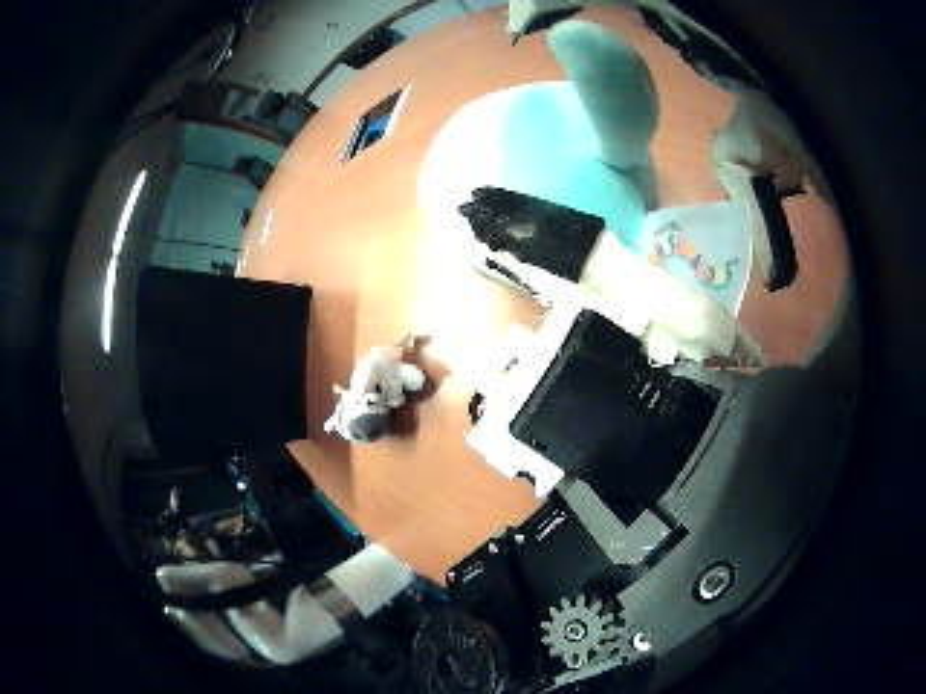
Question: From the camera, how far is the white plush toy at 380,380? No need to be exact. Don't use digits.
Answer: One hundred fifty-six millimetres.

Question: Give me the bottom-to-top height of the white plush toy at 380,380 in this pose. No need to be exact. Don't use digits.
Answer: Sixty millimetres.

